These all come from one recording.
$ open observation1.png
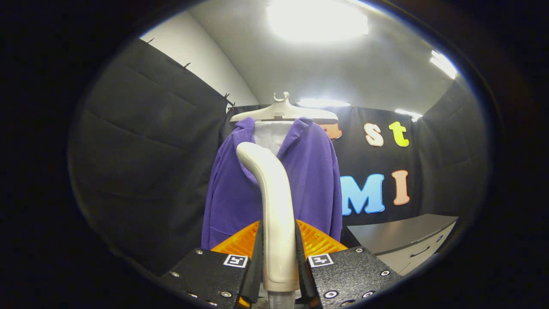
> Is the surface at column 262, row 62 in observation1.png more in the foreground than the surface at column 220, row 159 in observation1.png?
Nope.
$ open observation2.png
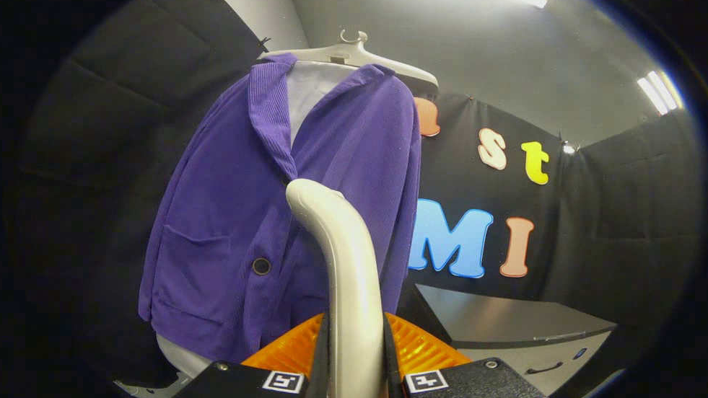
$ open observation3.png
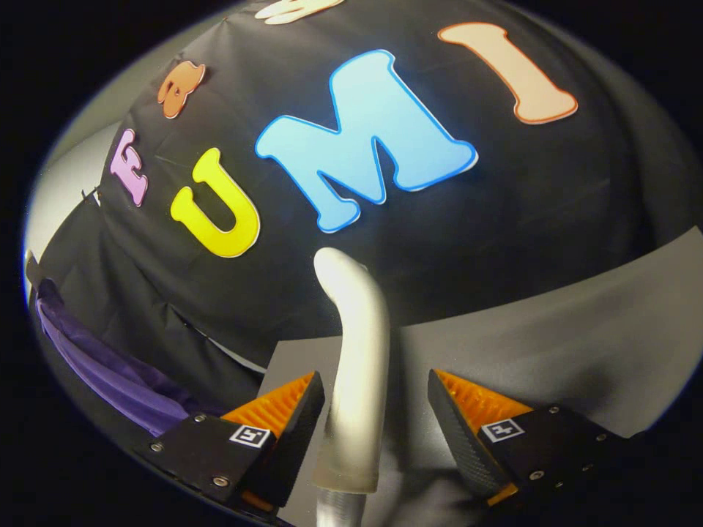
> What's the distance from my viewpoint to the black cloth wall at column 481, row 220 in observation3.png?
I'd estimate 0.395m.
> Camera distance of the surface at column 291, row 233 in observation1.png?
Its depth is about 0.108m.
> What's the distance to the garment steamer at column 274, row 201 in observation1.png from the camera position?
0.127m, roughly.
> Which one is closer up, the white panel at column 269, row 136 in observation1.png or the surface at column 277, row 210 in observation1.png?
The surface at column 277, row 210 in observation1.png is closer to the camera.
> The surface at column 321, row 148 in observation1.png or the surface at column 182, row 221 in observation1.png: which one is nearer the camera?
The surface at column 321, row 148 in observation1.png.
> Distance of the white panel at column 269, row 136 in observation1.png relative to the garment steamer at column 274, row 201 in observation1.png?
That's roughly 0.317m.
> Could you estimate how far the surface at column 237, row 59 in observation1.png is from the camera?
About 1.620m.
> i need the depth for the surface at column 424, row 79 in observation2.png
The depth is 0.387m.
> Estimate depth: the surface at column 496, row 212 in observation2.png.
Close to 0.852m.
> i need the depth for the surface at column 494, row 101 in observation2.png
Its depth is about 1.940m.
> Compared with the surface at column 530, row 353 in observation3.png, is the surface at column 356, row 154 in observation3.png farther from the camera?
Yep.
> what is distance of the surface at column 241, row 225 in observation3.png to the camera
Roughly 0.551m from the viewpoint.
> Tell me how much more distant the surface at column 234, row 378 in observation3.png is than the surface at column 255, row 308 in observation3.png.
The surface at column 234, row 378 in observation3.png sits 0.145m further back.
